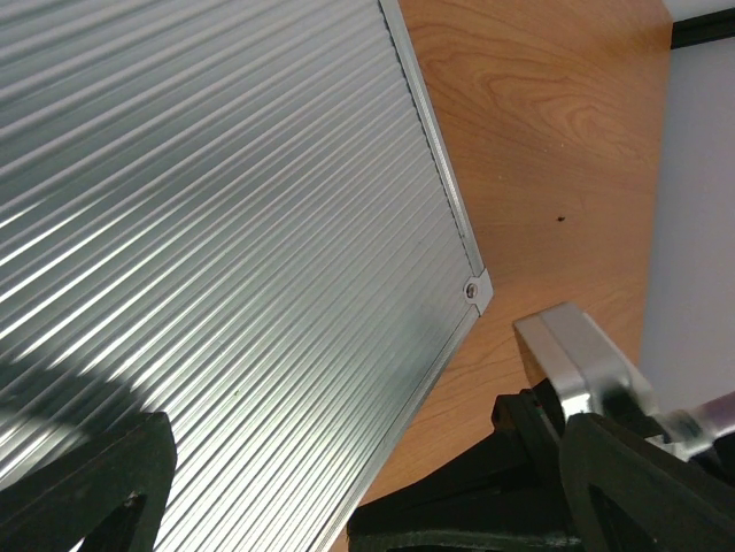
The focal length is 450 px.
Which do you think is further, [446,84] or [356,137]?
[446,84]

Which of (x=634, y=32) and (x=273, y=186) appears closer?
(x=273, y=186)

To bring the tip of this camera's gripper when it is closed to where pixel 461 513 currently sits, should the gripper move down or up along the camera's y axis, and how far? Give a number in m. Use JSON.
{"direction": "down", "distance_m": 0.057}

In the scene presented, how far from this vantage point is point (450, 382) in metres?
0.30

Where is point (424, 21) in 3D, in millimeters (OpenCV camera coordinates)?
(33, -139, 242)

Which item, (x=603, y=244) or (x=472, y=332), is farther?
(x=603, y=244)

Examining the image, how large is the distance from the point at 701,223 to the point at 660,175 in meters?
0.10

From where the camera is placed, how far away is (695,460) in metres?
0.19

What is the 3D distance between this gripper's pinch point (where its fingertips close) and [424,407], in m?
0.19

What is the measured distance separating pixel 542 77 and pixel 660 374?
60.5 centimetres

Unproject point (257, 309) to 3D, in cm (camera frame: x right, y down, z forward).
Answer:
(-3.6, 1.1, 15.3)

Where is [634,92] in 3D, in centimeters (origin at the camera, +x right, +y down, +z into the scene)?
(32.3, -22.1, 52.9)

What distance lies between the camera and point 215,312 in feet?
0.46

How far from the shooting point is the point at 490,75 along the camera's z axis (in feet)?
0.97

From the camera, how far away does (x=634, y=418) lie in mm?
135

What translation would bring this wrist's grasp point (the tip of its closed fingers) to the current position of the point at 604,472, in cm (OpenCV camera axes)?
(4.2, 0.0, -1.7)

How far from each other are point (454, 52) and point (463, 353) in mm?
190

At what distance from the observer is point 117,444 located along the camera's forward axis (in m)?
0.08

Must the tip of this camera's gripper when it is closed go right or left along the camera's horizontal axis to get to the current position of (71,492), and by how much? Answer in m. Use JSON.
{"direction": "left", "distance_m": 0.043}

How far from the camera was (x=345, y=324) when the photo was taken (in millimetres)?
187

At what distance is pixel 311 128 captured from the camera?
0.550 ft

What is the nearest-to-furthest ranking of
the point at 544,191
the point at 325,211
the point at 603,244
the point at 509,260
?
the point at 325,211 < the point at 509,260 < the point at 544,191 < the point at 603,244

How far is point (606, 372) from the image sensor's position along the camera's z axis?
0.459 feet

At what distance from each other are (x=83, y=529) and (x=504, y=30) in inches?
13.49

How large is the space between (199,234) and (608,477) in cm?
11.9

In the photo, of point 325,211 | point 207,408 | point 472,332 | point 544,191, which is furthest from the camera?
point 544,191

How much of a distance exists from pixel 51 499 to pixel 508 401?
190mm
